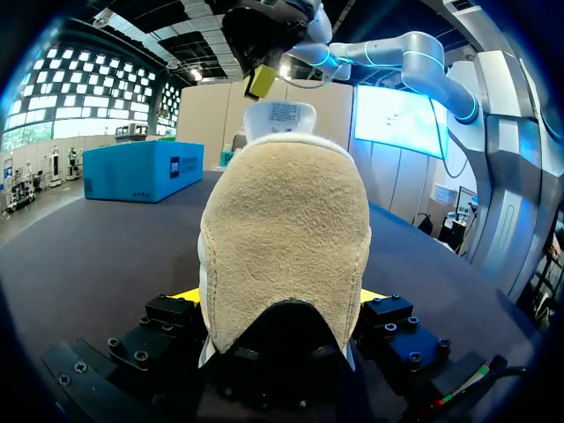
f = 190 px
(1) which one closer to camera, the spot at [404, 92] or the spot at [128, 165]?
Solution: The spot at [128, 165].
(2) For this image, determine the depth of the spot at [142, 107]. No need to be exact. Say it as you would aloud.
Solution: Three hundred seventy-nine centimetres.
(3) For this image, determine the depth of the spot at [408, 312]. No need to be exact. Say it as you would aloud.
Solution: Seven centimetres.
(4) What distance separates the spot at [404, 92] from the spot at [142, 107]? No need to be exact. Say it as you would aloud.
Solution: Six hundred forty centimetres.
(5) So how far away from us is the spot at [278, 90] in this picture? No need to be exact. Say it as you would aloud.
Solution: One hundred ninety-five centimetres.
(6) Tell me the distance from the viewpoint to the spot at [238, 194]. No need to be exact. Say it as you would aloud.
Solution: Seven centimetres.
